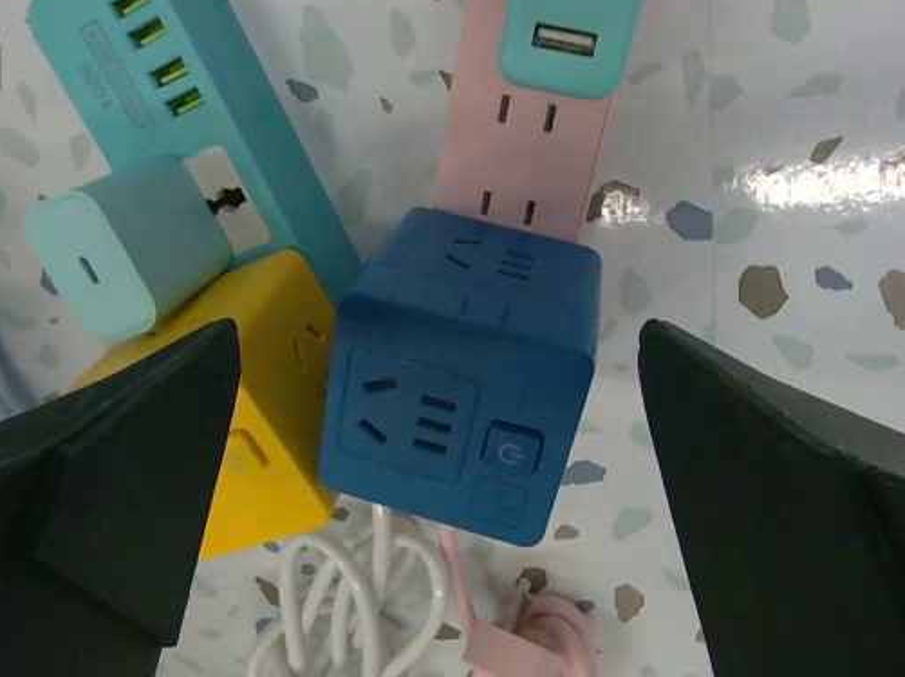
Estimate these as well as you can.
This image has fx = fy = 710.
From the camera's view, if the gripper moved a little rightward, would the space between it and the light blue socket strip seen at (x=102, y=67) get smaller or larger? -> larger
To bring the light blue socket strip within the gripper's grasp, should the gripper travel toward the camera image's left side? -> yes
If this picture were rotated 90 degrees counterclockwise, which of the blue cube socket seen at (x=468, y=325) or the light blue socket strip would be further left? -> the light blue socket strip
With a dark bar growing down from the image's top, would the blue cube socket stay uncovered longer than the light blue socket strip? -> yes
